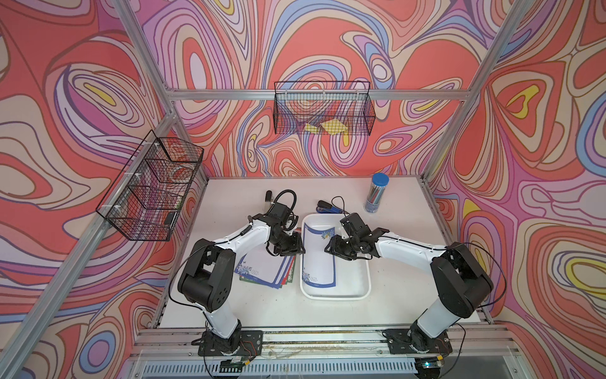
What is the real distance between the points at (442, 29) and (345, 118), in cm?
43.2
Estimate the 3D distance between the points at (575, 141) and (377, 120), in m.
0.613
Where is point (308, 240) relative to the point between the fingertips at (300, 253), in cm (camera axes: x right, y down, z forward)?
3.2, -3.6, 9.4
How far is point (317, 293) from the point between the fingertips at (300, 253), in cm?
15.7
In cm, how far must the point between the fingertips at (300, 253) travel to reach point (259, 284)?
19.3
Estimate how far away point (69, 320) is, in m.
0.545
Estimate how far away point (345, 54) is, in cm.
83.2
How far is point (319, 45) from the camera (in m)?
0.814
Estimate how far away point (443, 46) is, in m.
0.810
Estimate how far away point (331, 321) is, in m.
0.806
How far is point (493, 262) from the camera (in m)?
0.826
